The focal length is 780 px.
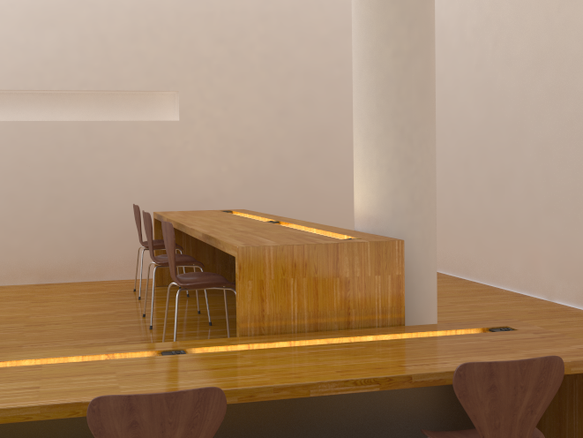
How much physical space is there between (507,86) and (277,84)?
6.88 feet

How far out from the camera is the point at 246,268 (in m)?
3.31

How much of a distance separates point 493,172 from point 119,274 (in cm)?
323

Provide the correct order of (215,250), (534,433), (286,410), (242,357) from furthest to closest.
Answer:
(215,250) → (286,410) → (242,357) → (534,433)

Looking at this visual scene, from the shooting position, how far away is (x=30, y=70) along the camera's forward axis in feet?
21.2

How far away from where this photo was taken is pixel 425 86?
3978mm

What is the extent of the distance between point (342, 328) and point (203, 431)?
1.33 m

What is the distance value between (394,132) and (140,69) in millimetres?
3423

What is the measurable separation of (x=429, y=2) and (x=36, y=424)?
2713mm

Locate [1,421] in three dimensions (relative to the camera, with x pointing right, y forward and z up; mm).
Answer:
(-872, 2317, -608)

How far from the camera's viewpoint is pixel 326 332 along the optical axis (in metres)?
3.38

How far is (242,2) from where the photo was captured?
6.93 metres

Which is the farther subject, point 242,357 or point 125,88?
point 125,88

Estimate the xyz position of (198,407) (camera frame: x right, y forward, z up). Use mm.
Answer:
(-263, 2192, -528)

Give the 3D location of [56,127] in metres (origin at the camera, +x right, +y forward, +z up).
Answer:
(-2.00, 6.53, 0.78)

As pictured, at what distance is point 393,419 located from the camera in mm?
3479

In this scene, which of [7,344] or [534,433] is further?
[7,344]

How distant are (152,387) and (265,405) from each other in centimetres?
88

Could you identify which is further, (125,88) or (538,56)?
(125,88)

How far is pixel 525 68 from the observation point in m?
5.68

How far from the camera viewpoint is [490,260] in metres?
6.23

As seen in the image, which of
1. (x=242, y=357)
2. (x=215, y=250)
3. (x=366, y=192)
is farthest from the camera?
(x=215, y=250)

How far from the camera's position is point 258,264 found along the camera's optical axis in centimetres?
332
